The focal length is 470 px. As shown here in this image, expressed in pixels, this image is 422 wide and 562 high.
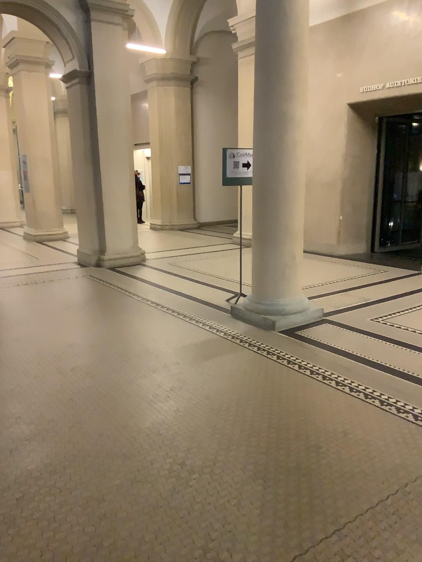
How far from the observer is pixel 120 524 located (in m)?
2.09

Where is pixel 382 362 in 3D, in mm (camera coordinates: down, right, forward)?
(712, 1401, 3797)

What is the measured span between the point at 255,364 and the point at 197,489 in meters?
1.60

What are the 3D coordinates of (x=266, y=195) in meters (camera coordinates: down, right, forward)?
(-0.81, 0.57, 4.73)

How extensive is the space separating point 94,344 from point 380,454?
104 inches

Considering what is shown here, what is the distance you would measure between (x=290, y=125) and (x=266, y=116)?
10.0 inches

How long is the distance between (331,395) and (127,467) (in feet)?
4.99

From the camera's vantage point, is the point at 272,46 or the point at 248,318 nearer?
the point at 272,46

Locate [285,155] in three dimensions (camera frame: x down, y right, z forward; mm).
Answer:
(-1149, 730, 4504)

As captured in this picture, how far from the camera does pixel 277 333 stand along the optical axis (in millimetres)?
4527

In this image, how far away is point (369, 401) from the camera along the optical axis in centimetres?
315

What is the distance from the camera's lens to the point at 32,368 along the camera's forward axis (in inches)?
148

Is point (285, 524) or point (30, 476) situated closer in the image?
point (285, 524)

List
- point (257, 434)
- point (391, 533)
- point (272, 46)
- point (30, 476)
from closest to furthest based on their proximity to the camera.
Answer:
point (391, 533) → point (30, 476) → point (257, 434) → point (272, 46)

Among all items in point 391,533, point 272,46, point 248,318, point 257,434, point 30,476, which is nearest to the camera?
point 391,533

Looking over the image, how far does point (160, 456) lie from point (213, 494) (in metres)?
0.42

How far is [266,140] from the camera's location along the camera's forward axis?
4.57m

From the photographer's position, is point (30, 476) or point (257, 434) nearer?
point (30, 476)

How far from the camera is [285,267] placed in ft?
15.6

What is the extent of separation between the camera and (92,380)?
3.55m

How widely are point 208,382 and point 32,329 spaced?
2.14 metres

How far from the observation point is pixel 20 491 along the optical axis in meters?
2.30

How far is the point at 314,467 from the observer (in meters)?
2.46
